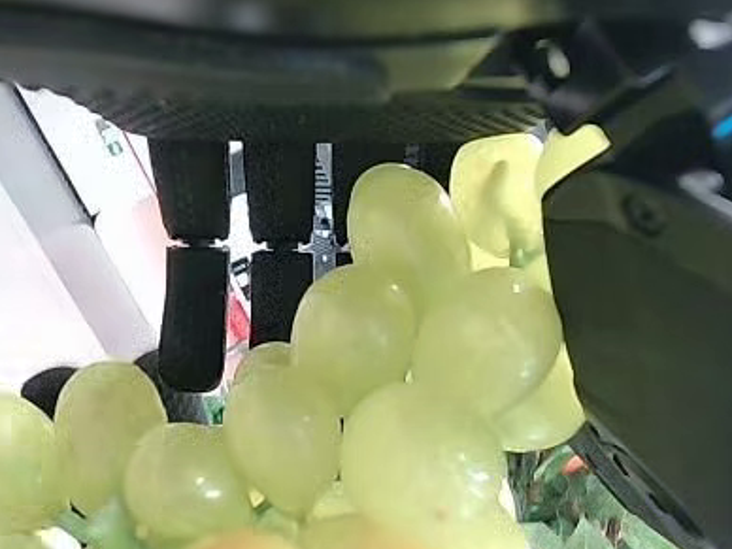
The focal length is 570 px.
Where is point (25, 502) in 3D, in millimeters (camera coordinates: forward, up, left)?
(82, -35, 52)

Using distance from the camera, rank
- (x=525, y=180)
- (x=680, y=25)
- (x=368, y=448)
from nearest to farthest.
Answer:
(x=680, y=25), (x=368, y=448), (x=525, y=180)

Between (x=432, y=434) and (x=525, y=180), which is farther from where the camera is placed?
(x=525, y=180)

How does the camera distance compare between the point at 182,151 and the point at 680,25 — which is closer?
the point at 680,25

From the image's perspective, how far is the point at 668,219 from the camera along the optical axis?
61 mm

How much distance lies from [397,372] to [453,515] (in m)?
0.022

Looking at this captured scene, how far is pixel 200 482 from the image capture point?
78mm

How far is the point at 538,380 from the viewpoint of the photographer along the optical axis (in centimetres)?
8.1

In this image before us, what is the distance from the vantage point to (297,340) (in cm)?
9.1

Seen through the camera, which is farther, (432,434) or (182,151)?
(182,151)

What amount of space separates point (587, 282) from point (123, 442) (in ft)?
0.242

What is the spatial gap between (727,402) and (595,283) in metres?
0.019

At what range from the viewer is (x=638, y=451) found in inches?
3.13

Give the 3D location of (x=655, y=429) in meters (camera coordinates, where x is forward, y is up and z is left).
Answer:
(0.075, -0.020, -0.036)

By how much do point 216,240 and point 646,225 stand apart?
101 mm

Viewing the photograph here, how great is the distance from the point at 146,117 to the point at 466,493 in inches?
2.55

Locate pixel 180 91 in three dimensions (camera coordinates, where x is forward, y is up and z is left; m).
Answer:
(0.062, 0.020, 0.020)

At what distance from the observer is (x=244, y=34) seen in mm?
53

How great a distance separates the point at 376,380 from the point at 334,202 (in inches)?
2.06

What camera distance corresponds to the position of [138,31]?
5.2cm

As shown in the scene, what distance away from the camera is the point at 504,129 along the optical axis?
0.253ft

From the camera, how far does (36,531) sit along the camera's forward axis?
8.3 centimetres

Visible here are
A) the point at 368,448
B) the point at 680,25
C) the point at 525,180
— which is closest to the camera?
the point at 680,25
